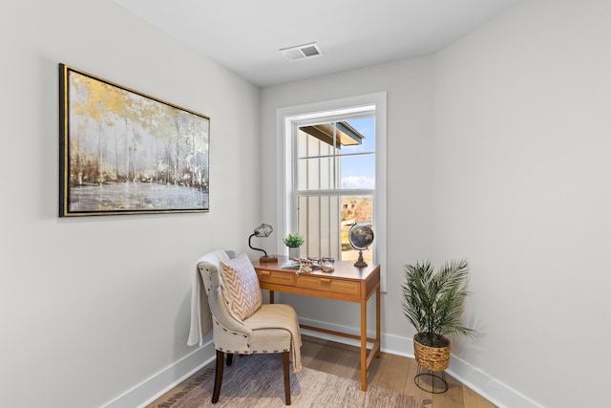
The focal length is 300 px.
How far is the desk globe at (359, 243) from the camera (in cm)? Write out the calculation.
Endpoints: (361, 223), (361, 268)
True size ≈ 37.8 cm
Size in the image = 268 − 223 = 45 px
Depth = focal length × true size ÷ size in the image = 300 × 37.8 ÷ 45 = 252.0 cm
